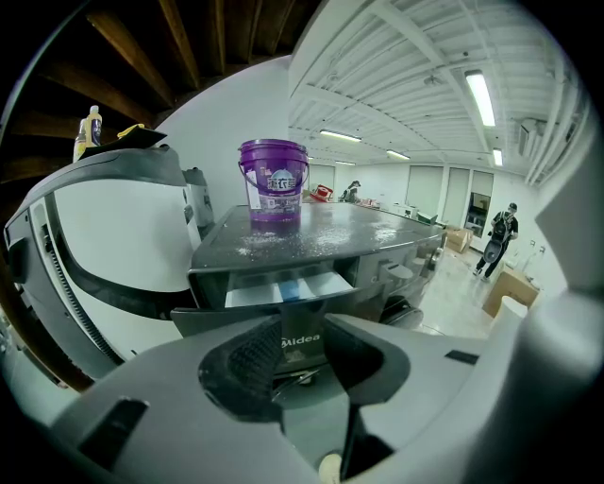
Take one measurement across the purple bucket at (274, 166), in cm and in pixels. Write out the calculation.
Physical size: about 14.0 cm
Edge pixels: (245, 180), (305, 180)
Size in pixels = 305 - 245 = 60 px
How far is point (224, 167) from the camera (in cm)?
125.1
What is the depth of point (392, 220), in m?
0.392
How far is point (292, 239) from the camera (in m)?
0.224
